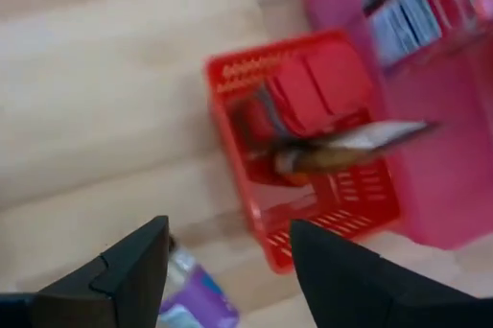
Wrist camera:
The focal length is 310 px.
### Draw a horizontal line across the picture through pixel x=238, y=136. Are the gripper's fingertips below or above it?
In the picture, the gripper's fingertips are below pixel x=238, y=136.

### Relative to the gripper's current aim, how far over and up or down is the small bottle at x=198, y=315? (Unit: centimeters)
About 1.3 cm to the left and 10.3 cm down.

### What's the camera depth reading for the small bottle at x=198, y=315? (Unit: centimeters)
20.7 cm.

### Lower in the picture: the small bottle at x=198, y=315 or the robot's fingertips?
The small bottle at x=198, y=315 is lower in the picture.

